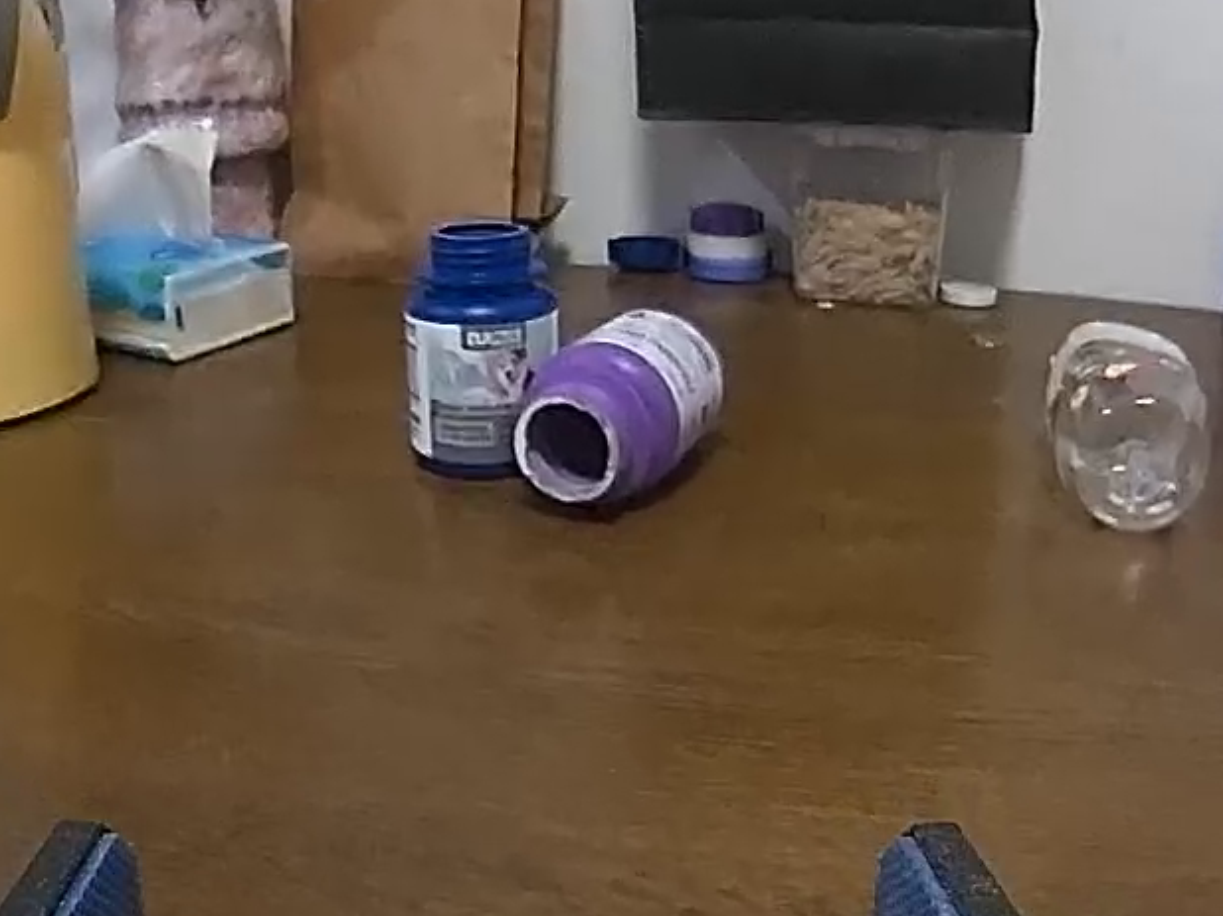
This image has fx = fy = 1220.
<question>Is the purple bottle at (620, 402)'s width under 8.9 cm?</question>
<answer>yes</answer>
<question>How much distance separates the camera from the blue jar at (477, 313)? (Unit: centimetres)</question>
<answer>48.1 cm</answer>
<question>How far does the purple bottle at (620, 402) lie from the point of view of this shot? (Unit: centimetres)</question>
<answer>44.5 cm</answer>
